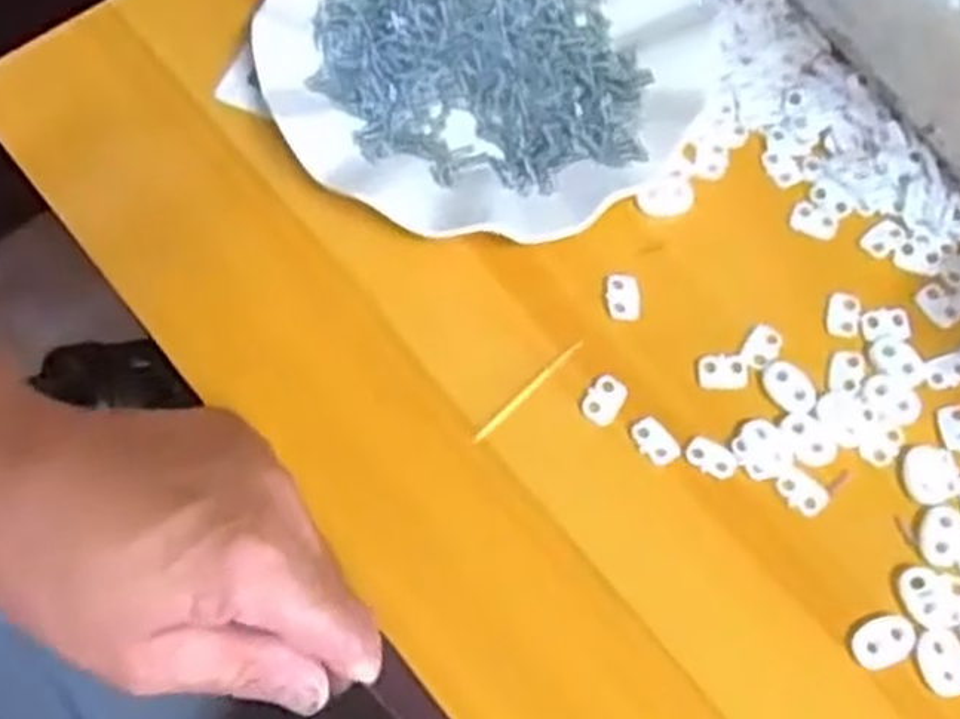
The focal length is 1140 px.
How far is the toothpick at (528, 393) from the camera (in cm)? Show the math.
Endpoints: (475, 443), (580, 342)
Physical span ≈ 5.5 cm
Apparent span = √((580 − 475)² + (443 − 342)²) = 146 px
Distance = focal length × physical span / apparent span = 1140 × 5.5 / 146 = 42.9 cm
